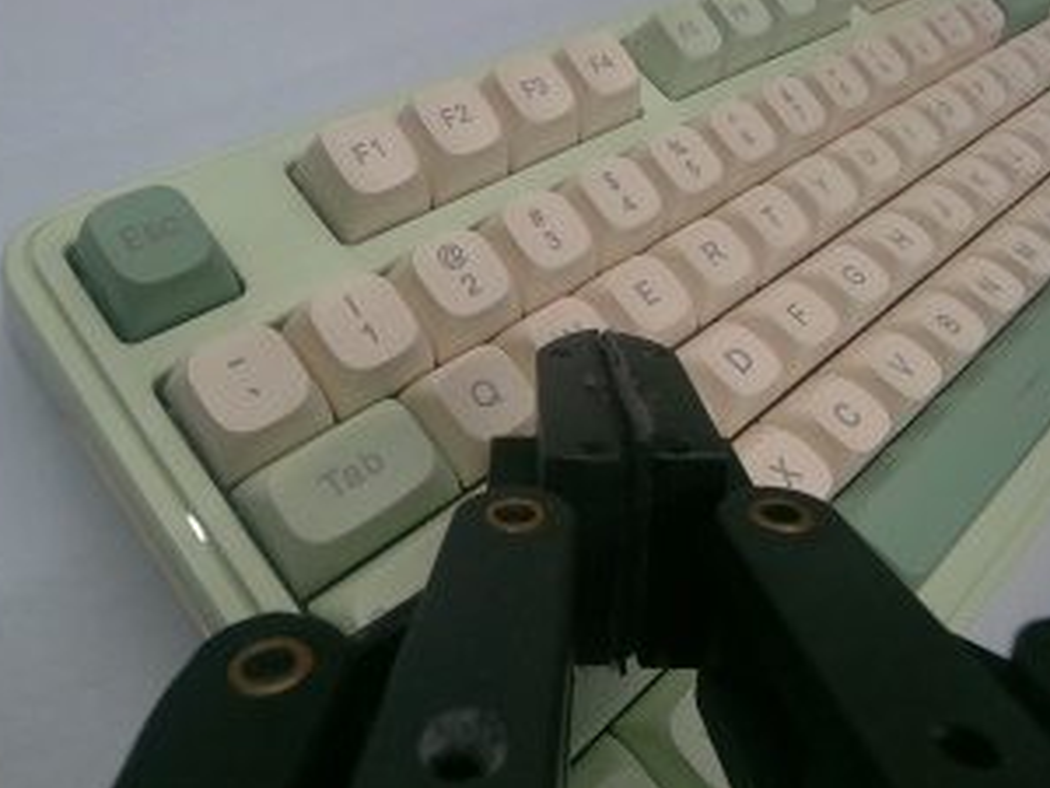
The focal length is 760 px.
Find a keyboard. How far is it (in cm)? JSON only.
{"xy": [691, 264], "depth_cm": 14.0}
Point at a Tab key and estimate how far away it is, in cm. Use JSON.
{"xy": [351, 474], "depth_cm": 10.3}
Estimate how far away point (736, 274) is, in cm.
14.2
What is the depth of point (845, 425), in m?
0.130
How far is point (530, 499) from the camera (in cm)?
7.6
